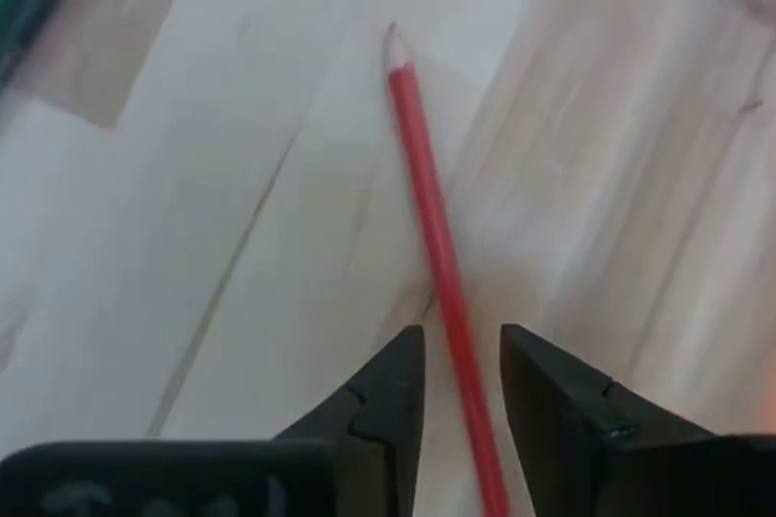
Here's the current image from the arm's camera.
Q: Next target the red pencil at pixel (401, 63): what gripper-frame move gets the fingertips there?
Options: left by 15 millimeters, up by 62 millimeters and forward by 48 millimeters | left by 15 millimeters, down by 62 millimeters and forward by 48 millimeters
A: left by 15 millimeters, up by 62 millimeters and forward by 48 millimeters
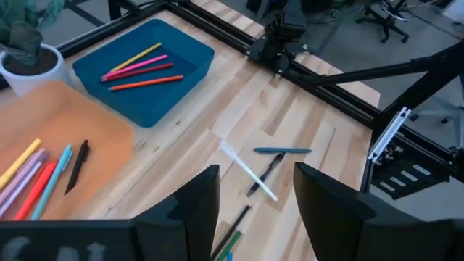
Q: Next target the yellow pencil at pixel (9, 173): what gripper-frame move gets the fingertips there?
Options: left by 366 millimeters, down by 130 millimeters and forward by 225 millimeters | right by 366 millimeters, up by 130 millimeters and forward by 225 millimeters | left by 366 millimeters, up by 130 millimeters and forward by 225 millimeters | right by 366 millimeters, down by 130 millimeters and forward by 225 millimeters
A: left by 366 millimeters, down by 130 millimeters and forward by 225 millimeters
